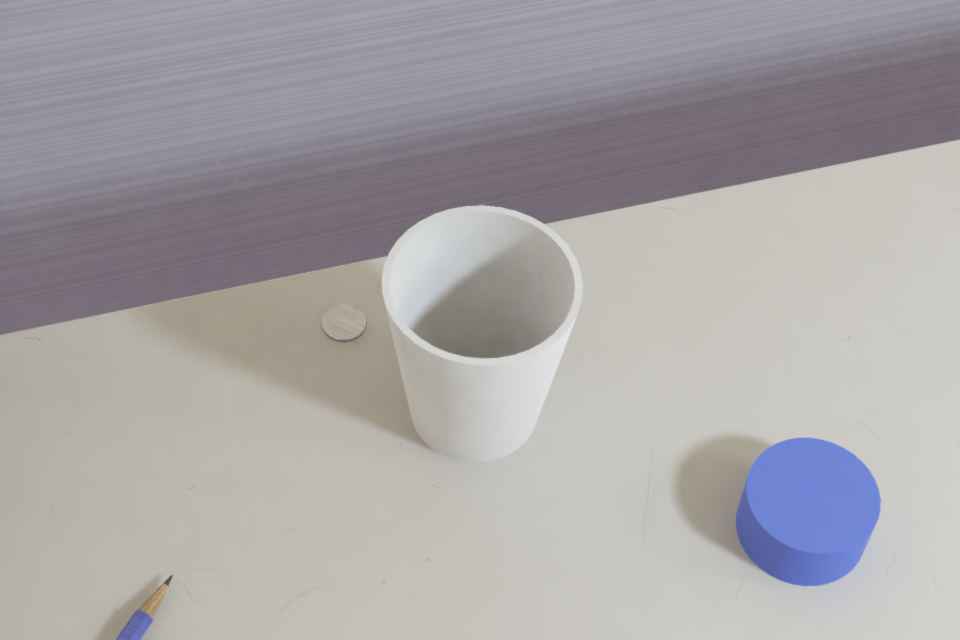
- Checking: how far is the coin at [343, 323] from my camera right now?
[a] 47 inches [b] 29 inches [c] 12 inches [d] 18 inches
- [b]
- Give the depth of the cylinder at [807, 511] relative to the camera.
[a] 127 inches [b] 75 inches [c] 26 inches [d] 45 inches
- [c]
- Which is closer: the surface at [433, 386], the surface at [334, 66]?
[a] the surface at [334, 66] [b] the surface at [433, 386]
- [b]
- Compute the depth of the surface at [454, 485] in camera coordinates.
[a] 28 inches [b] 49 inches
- [a]
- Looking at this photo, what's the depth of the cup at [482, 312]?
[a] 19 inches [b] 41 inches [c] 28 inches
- [c]
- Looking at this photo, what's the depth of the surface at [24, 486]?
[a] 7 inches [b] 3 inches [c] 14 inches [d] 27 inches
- [d]
